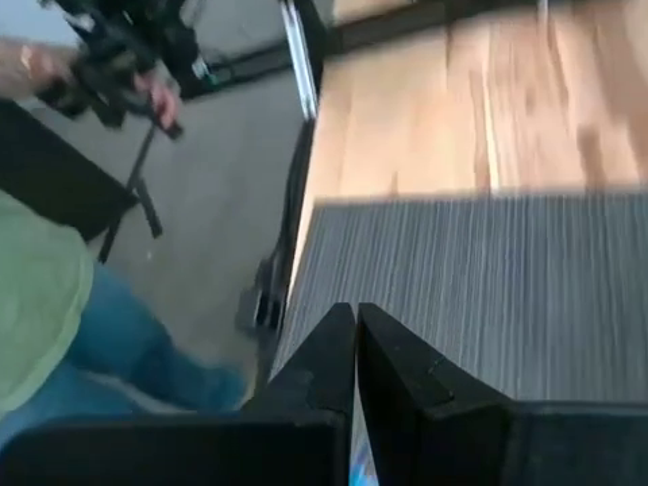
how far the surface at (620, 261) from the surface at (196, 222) Best guess: 179.6 centimetres.
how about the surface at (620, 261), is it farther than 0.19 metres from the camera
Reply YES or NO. YES
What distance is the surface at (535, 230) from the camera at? Approximately 44.0 centimetres.
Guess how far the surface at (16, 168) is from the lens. The surface at (16, 168) sits about 173.3 centimetres away.
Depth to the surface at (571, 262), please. Depth: 41.1 centimetres.
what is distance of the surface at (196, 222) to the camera 197.5 centimetres.
